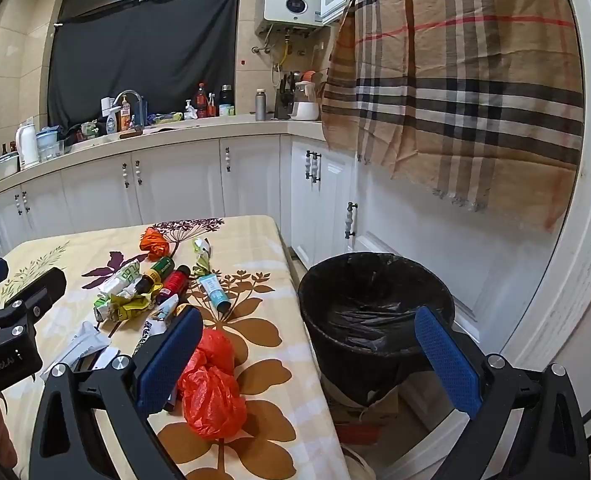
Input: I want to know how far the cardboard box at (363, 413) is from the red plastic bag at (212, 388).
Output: ~0.44 meters.
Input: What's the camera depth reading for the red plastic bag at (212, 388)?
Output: ~0.15 meters.
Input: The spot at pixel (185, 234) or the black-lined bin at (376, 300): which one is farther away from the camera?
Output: The black-lined bin at (376, 300).
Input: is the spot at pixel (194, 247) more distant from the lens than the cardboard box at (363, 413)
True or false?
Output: False.
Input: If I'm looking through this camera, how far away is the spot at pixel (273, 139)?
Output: ~1.17 meters.
